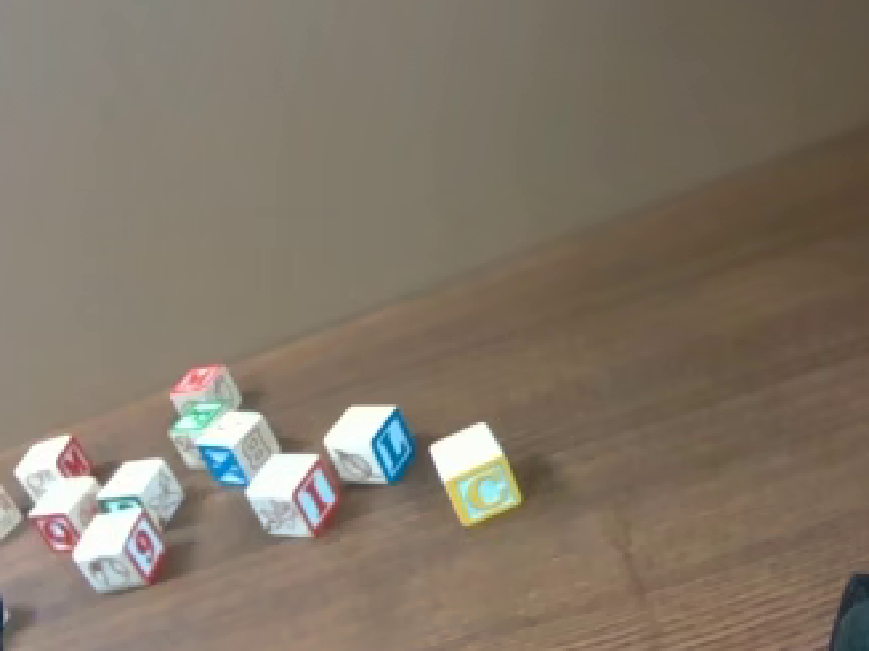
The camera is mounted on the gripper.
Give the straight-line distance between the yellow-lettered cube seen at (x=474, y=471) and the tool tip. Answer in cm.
29.1 cm.
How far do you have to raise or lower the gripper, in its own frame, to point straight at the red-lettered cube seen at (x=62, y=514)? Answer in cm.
Down by 24.0 cm.
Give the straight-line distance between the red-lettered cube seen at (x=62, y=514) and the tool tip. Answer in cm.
44.6 cm.
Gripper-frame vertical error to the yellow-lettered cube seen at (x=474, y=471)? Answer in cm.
Down by 15.7 cm.
